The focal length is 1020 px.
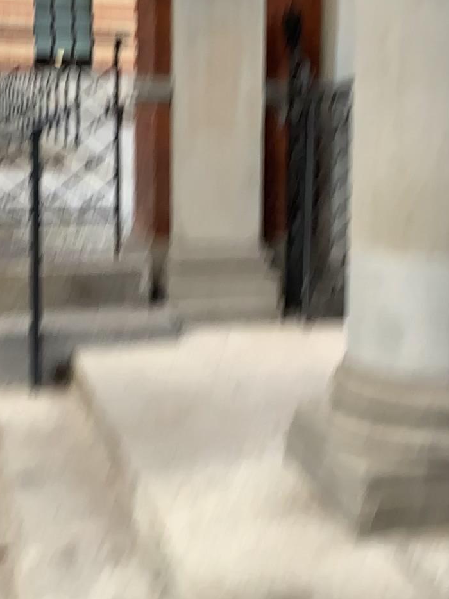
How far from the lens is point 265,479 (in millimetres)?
2833

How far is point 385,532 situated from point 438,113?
102cm

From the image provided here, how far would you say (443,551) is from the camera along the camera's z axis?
2.42 meters

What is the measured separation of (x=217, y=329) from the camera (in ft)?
14.4

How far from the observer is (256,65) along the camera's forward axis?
183 inches

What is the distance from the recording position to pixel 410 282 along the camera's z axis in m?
2.56

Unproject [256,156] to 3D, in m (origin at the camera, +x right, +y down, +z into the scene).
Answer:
(0.15, -0.67, 4.73)

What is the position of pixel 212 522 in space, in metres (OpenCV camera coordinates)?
(-0.03, 0.55, 2.59)

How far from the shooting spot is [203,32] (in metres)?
4.48

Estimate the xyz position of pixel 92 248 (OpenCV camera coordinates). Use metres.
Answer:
(-0.60, -0.23, 4.66)

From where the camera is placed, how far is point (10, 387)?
4.16 m

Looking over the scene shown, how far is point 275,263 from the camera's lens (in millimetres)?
4951

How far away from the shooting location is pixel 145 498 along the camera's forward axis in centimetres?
278
